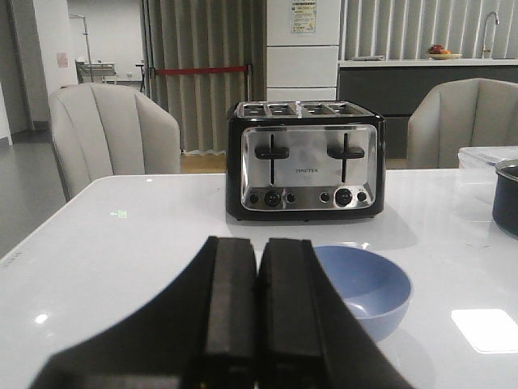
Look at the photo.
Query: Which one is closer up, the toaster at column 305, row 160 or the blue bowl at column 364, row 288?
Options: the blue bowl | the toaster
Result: the blue bowl
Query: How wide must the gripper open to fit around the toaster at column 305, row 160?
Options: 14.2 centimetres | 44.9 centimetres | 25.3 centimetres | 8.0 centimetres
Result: 25.3 centimetres
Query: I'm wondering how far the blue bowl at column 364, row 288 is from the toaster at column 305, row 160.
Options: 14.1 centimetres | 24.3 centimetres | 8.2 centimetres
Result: 24.3 centimetres
